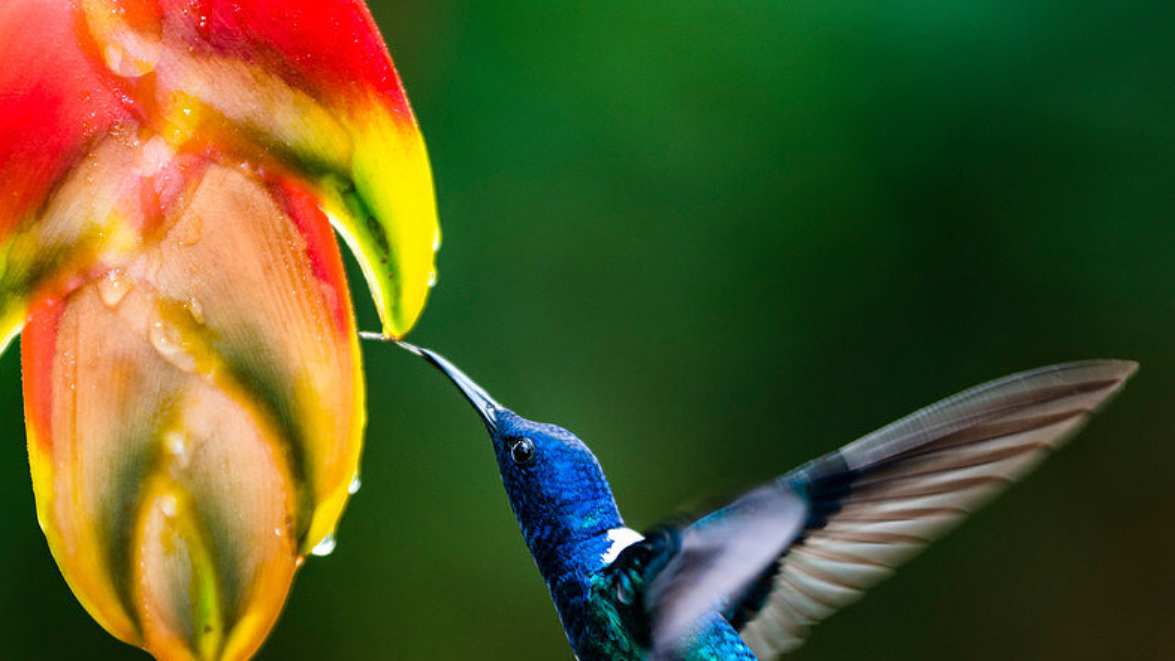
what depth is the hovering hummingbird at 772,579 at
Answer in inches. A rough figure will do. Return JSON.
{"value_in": 14}
